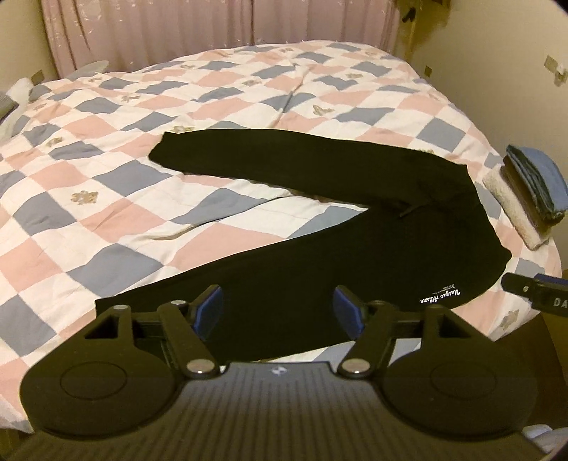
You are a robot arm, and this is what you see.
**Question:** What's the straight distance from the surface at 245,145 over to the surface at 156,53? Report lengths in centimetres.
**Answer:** Just about 147.2 cm.

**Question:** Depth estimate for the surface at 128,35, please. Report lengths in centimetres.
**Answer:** It's about 122.3 cm away.

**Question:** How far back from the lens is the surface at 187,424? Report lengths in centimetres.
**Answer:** 4.0 cm from the camera.

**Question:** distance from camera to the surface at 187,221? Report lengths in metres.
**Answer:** It's about 0.540 m away.

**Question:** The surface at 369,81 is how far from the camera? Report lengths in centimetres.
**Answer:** I'd estimate 93.8 cm.

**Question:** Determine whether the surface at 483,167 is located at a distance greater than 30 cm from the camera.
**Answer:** yes

